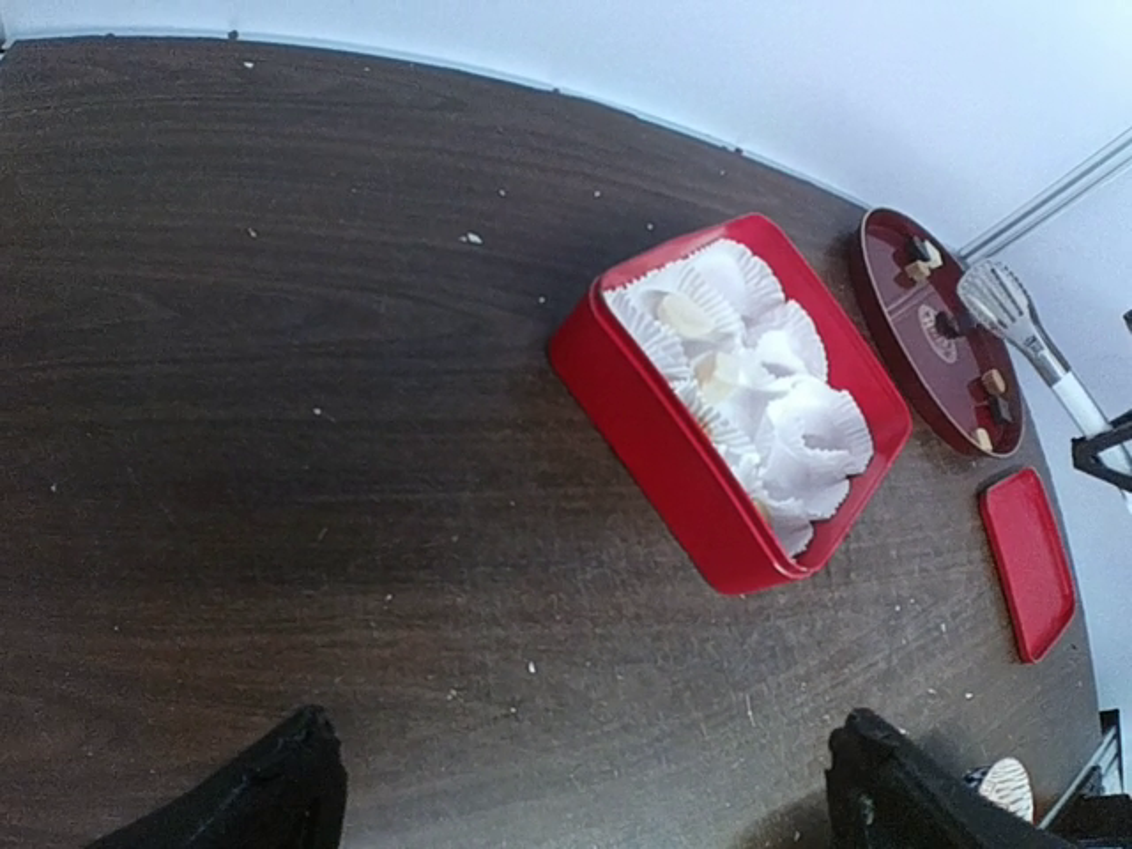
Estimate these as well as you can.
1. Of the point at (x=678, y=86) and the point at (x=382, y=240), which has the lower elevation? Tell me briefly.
It's the point at (x=382, y=240).
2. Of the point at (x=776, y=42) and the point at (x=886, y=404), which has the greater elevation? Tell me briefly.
It's the point at (x=776, y=42).
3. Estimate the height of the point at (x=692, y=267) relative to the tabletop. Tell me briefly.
It's 2.5 centimeters up.
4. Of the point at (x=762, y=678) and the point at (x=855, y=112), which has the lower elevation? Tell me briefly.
The point at (x=762, y=678) is lower.
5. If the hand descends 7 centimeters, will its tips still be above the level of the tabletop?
Yes.
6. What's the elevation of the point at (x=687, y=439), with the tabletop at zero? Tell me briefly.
Its height is 5.2 centimeters.
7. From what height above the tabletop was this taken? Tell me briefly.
It's 25.8 centimeters up.
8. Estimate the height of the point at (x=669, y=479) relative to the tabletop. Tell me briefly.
It's 2.5 centimeters up.
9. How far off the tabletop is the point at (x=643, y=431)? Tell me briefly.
Its height is 3.0 centimeters.
